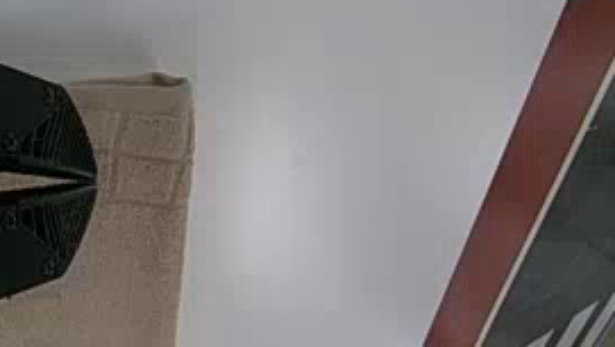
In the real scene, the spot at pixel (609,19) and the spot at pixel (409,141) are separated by 8 ft, point to point.
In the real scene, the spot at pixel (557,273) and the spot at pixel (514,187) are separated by 5 ft, point to point.
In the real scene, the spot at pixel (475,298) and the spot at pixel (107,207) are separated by 10 ft, point to point.
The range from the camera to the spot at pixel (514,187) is 9 ft.
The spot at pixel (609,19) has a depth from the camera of 8 ft.
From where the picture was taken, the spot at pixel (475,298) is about 10 ft away.
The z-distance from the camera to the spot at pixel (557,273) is 13 ft.
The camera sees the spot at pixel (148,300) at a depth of 1 ft.
